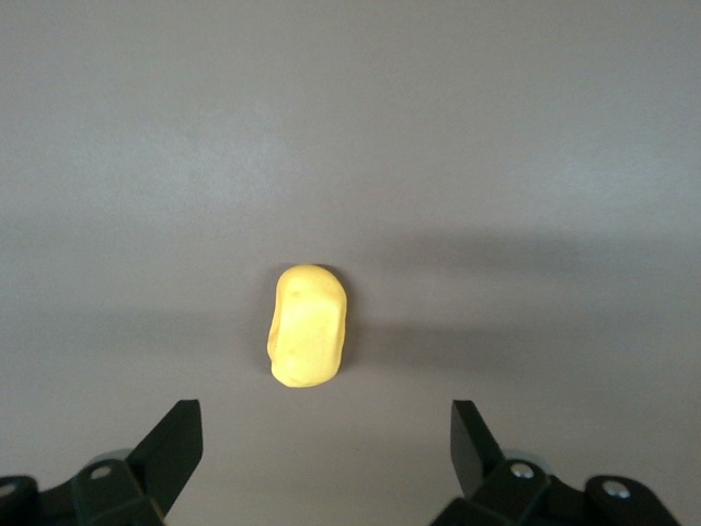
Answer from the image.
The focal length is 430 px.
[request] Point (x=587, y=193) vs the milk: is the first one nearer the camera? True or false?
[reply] I can't spot any milk.
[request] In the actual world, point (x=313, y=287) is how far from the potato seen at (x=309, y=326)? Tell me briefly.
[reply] Around 2.6 centimeters.
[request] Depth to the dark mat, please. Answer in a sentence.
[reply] I don't see a dark mat.
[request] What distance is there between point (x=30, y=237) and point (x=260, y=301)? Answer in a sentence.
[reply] It comes to 19.3 centimeters.
